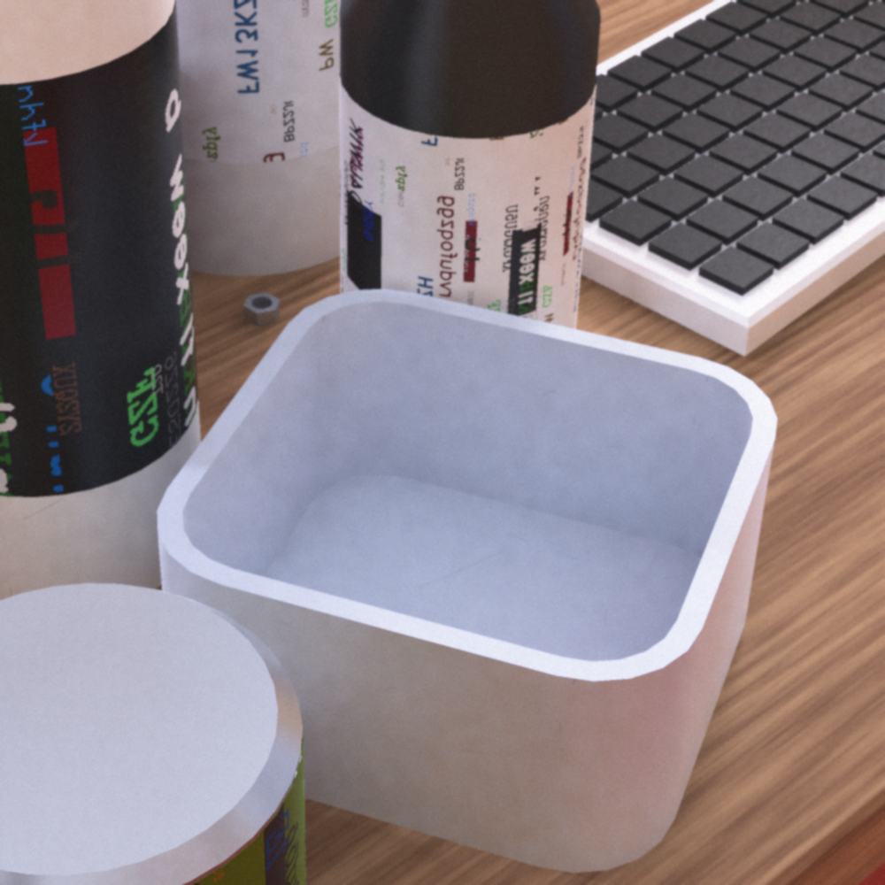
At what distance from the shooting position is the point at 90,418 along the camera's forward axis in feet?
1.597

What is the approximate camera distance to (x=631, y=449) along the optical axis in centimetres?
53.1

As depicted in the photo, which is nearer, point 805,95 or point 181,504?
point 181,504

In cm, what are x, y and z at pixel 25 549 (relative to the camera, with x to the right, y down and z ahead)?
(-10.1, 2.6, 50.7)

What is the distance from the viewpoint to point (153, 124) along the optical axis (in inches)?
18.01

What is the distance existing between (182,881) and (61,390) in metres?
0.181

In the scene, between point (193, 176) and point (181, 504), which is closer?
point (181, 504)

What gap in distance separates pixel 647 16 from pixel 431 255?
29.5cm

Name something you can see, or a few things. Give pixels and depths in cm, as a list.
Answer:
- nut (262, 309): 62.0 cm

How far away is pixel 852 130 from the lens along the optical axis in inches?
27.11

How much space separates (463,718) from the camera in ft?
1.456

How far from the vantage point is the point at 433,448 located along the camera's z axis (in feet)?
1.818

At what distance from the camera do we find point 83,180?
0.449m

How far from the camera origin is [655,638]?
51.8 centimetres

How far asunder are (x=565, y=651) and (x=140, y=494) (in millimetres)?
111

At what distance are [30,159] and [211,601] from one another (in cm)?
10.1

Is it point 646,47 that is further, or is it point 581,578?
point 646,47

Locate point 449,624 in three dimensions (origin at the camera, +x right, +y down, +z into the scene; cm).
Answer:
(0.2, 4.5, 52.0)
